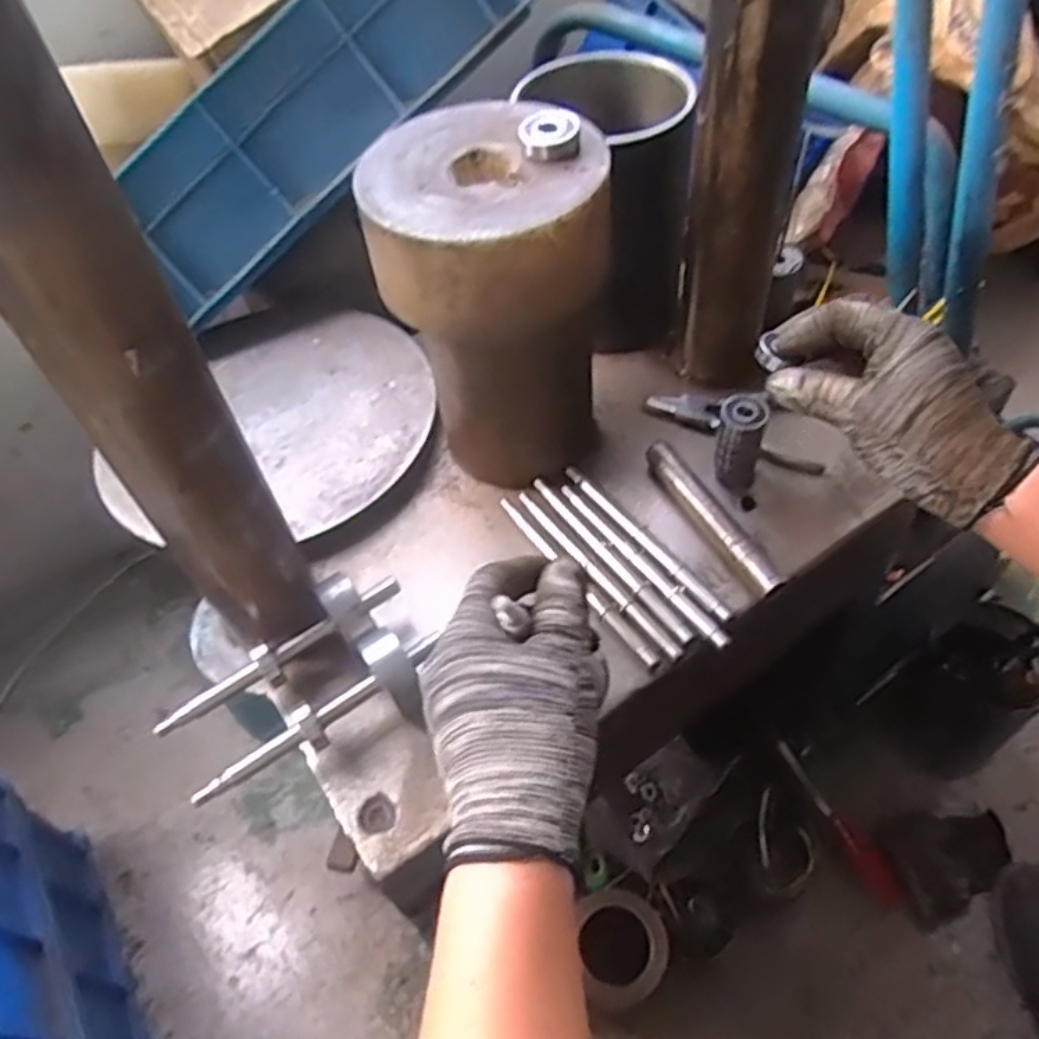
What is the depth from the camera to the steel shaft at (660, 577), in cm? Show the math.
Edge pixels: (565, 474), (729, 637)
True size parallel to the image plane ≈ 15.4 cm
Size in pixels = sqrt((729 - 565)^2 + (637 - 474)^2) = 231 px
Focal length ≈ 820 px
Distance from the camera = focal length * true size / size in pixels = 820 * 15.4 / 231 = 54.7 cm
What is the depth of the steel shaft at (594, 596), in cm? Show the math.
Edge pixels: (502, 499), (658, 668)
True size parallel to the image plane ≈ 15.3 cm
Size in pixels = sqrt((658 - 502)^2 + (668 - 499)^2) = 230 px
Distance from the camera = focal length * true size / size in pixels = 820 * 15.3 / 230 = 54.5 cm
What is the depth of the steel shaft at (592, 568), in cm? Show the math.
Edge pixels: (517, 504), (675, 659)
True size parallel to the image plane ≈ 14.7 cm
Size in pixels = sqrt((675 - 517)^2 + (659 - 504)^2) = 221 px
Distance from the camera = focal length * true size / size in pixels = 820 * 14.7 / 221 = 54.5 cm
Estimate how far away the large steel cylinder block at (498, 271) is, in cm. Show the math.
Edge pixels: (486, 100), (501, 489)
True size parallel to the image plane ≈ 26.2 cm
Size in pixels = sqrt((501 - 486)^2 + (489 - 100)^2) = 389 px
Distance from the camera = focal length * true size / size in pixels = 820 * 26.2 / 389 = 55.2 cm
